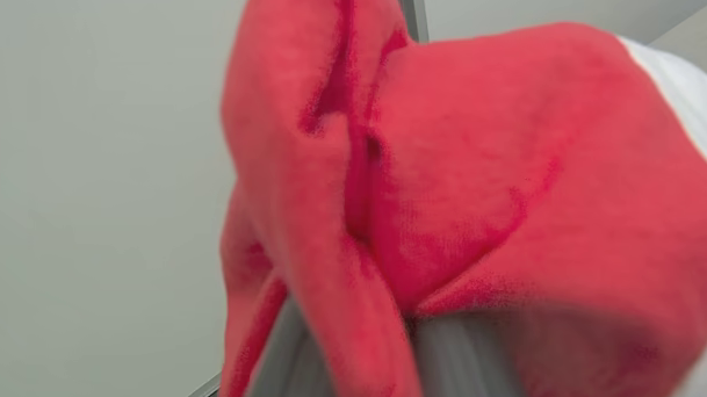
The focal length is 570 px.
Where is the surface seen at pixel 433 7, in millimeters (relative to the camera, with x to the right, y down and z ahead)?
(110, -260, 749)

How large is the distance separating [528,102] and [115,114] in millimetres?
531

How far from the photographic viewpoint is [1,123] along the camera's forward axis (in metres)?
0.498

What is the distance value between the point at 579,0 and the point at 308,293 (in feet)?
3.356

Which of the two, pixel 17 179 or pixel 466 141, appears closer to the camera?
pixel 466 141

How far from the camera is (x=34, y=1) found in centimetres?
47.7

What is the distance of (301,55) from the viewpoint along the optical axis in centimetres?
7.9

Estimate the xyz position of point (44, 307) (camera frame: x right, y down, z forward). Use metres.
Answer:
(-0.296, 0.104, 0.576)

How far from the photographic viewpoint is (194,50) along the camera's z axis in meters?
0.574

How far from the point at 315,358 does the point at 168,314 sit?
0.634 meters

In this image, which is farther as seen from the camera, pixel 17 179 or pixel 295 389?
pixel 17 179

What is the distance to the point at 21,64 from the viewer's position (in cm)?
48.9

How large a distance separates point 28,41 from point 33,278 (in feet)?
0.725

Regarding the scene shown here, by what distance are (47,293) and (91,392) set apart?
134 mm

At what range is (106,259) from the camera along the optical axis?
23.52 inches

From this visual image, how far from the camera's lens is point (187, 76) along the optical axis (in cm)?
57.9

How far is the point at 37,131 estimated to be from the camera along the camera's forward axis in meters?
0.516

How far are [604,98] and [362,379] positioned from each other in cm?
5.8

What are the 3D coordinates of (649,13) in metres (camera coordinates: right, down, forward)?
(0.612, -0.382, 1.099)

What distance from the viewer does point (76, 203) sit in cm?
55.9

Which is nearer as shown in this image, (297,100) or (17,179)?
(297,100)
